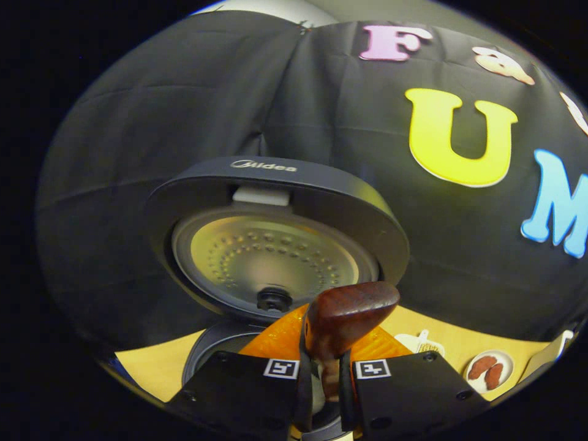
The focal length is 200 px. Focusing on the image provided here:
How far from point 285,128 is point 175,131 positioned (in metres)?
0.464

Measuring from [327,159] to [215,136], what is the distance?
0.467 metres

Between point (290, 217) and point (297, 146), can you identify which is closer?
point (290, 217)

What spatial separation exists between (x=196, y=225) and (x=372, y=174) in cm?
54.5

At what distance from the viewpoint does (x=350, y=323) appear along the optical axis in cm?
6.2

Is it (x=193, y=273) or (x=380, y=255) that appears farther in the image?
(x=193, y=273)

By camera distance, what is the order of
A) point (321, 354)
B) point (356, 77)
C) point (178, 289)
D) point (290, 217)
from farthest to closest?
point (178, 289) → point (356, 77) → point (290, 217) → point (321, 354)

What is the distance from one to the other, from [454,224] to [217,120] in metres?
0.933

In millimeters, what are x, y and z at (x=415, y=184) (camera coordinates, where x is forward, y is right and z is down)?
(470, 336, -120)

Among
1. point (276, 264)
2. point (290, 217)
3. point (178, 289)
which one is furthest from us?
point (178, 289)

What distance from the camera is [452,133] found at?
359 mm

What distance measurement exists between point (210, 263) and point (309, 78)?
882 mm

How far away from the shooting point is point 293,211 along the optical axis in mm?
114

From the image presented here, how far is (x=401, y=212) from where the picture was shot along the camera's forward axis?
517 millimetres

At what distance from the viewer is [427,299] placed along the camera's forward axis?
19.51 inches

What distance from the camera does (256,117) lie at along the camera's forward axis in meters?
0.769

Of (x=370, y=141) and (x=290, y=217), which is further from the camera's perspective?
(x=370, y=141)

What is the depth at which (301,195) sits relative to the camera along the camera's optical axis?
104 mm

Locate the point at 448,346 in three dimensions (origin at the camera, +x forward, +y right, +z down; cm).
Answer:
(29.1, 39.0, 38.7)

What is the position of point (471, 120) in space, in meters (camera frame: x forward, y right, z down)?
(0.307, 0.481, -0.338)

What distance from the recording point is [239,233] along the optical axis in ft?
0.511

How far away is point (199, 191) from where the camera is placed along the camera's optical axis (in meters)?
0.110

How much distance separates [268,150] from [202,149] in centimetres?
29.9
